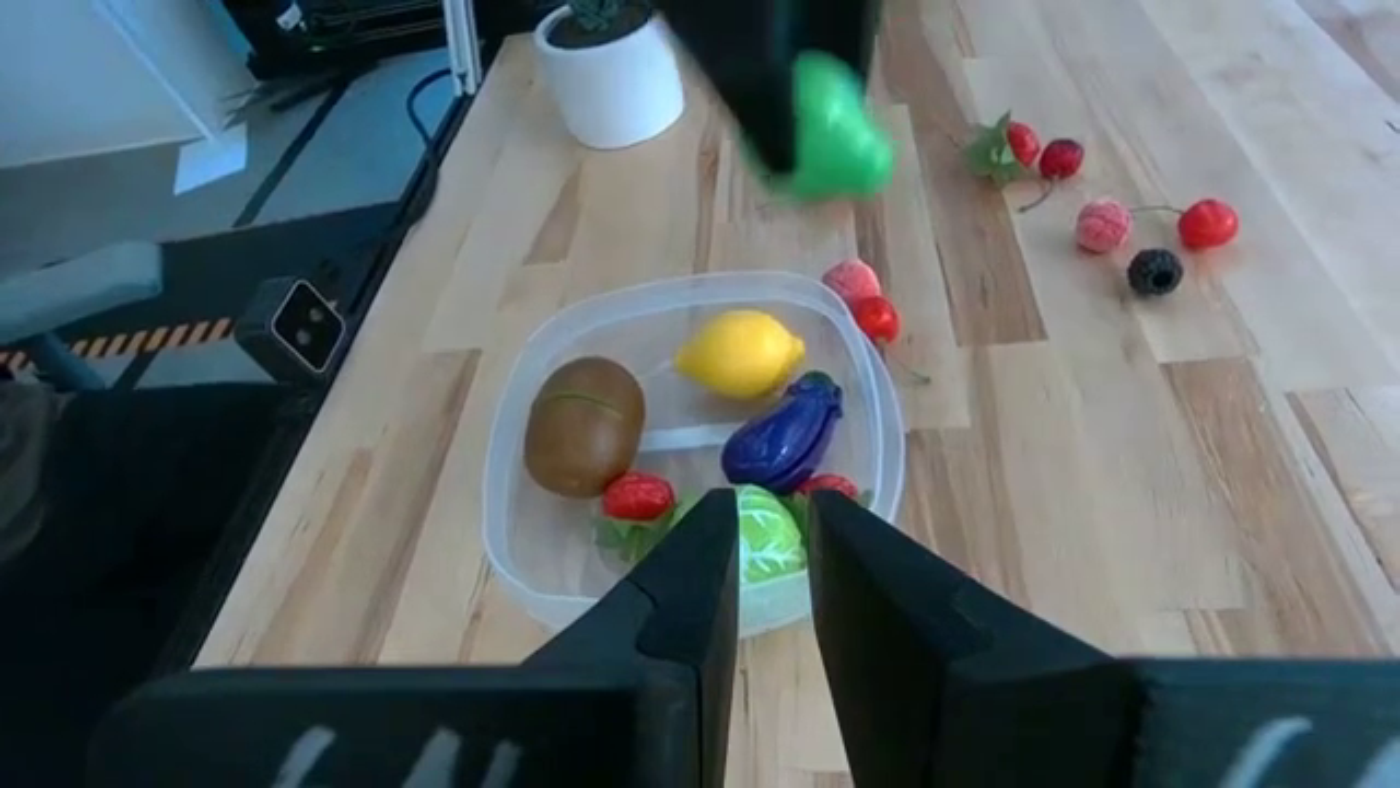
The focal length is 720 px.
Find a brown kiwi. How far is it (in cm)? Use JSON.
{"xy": [591, 406], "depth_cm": 31.1}
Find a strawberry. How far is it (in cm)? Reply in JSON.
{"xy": [639, 495], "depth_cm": 29.9}
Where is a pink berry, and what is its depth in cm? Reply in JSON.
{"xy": [1105, 217], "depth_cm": 36.7}
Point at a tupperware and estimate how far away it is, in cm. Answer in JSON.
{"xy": [679, 449], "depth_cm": 34.5}
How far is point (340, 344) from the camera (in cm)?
43.4
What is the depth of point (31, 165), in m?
2.737
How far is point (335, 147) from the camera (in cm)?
234.8
